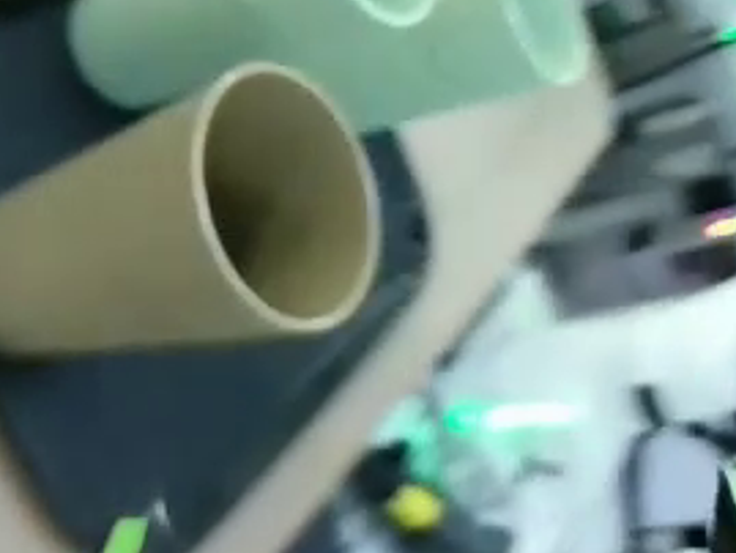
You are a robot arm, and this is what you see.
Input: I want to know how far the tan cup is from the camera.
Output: 33.1 cm.
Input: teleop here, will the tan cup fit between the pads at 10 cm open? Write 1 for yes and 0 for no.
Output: 1
